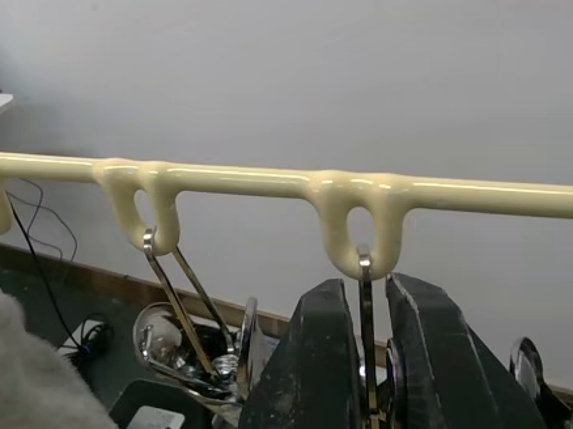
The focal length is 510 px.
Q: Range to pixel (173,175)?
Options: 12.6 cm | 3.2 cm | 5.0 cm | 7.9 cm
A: 12.6 cm
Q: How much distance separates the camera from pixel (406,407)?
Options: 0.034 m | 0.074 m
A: 0.074 m
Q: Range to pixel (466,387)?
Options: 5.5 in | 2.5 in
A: 2.5 in
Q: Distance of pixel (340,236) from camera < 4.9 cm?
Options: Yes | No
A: No
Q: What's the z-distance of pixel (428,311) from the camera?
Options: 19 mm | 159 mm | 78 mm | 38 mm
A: 78 mm
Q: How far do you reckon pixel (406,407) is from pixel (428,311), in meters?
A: 0.015 m
